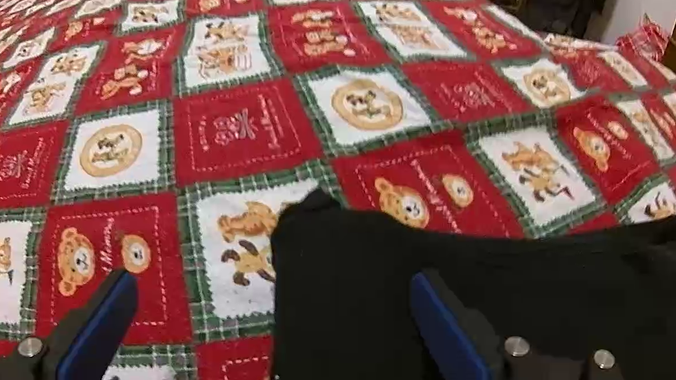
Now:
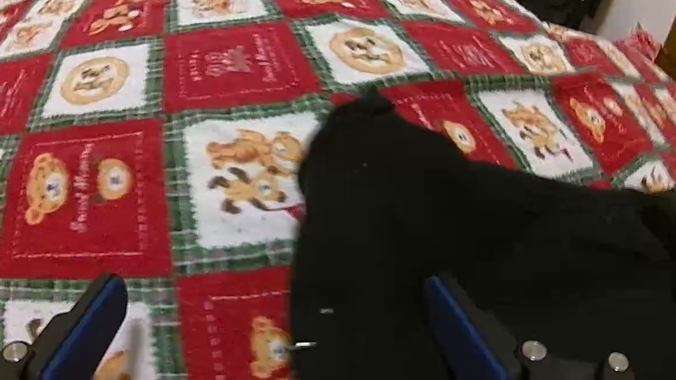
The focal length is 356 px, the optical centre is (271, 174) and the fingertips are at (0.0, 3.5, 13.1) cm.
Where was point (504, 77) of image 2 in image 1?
[505, 118]
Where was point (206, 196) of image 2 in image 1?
[220, 269]
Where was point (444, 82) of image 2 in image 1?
[443, 133]
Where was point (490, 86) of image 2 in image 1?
[490, 130]
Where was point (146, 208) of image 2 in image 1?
[167, 282]
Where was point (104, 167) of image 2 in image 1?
[126, 242]
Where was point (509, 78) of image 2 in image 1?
[509, 119]
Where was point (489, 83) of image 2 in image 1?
[489, 127]
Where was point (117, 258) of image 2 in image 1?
[144, 327]
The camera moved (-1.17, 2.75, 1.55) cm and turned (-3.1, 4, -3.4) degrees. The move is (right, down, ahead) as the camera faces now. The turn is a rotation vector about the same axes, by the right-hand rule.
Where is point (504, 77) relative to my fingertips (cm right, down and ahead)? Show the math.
Match in image 1: (505, 118)
Lens distortion: too large to triangulate
Estimated depth: about 20.8 cm
Right of the camera: about 16.7 cm
Down from the camera: about -7.0 cm
Offset = (right, down, depth) - fingertips = (16.7, -7.0, 20.8) - (0.0, 3.5, 13.1) = (16.7, -10.5, 7.7) cm
Is that point where the fingertips would close? no
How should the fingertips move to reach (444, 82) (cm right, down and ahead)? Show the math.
Match in image 1: (443, 133)
Lens distortion: too large to triangulate
Estimated depth: about 20.6 cm
Right of the camera: about 11.2 cm
Down from the camera: about -6.0 cm
Offset = (right, down, depth) - fingertips = (11.2, -6.0, 20.6) - (0.0, 3.5, 13.1) = (11.2, -9.5, 7.5) cm
Is that point where the fingertips would close? no
